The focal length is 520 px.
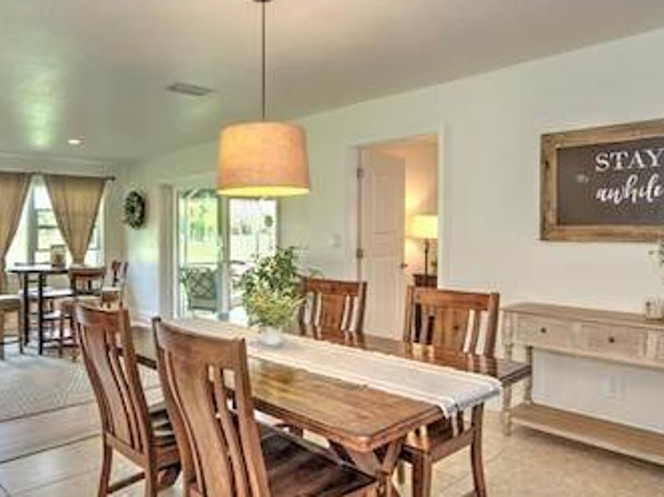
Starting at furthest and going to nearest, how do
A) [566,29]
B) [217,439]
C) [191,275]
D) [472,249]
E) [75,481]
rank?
[191,275]
[472,249]
[566,29]
[75,481]
[217,439]

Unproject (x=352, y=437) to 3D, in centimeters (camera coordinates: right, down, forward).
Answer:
(4, 54, 152)

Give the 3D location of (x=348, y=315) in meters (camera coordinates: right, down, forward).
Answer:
(0.06, 0.39, 3.10)

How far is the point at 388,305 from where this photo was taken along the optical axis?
499 cm

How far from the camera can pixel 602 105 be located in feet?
11.0

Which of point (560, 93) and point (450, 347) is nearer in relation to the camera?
point (450, 347)

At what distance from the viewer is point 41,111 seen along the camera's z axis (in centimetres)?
413

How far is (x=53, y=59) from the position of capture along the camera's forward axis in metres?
2.92

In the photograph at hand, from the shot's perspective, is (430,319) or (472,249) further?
(472,249)

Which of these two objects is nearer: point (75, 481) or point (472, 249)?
point (75, 481)

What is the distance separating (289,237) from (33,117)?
2616 mm

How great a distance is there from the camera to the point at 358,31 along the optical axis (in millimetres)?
2848

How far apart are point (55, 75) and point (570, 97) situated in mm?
3288

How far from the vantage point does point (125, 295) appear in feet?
24.6

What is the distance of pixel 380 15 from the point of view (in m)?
2.66

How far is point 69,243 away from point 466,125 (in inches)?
219

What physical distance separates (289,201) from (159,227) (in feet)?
8.81

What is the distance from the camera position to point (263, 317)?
2.42 m

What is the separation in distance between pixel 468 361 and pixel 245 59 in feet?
7.06

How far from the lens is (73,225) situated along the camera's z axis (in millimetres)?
6863

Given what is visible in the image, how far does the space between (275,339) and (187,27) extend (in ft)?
5.43

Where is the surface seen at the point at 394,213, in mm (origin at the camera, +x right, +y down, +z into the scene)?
(532, -336, 5088)

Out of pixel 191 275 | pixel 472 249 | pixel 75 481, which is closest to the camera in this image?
pixel 75 481
